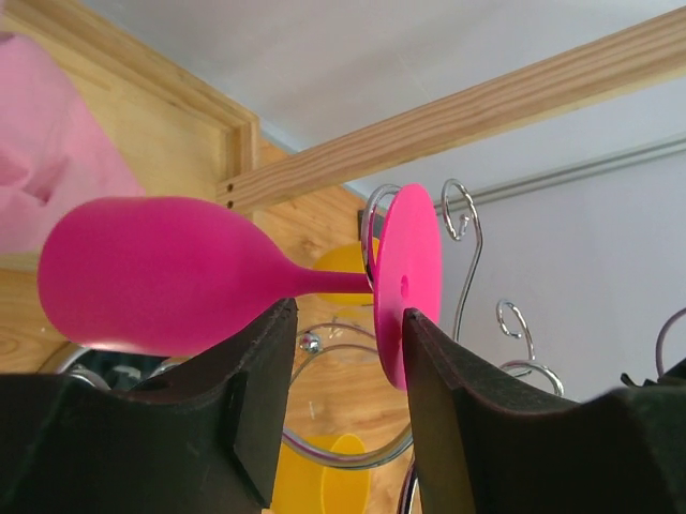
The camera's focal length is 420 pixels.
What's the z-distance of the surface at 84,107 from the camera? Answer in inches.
15.4 inches
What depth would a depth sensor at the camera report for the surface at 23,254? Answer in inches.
12.2 inches
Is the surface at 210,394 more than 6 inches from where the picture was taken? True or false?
False
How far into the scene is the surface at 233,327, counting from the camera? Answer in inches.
6.3 inches
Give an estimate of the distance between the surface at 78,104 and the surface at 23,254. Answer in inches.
6.3 inches
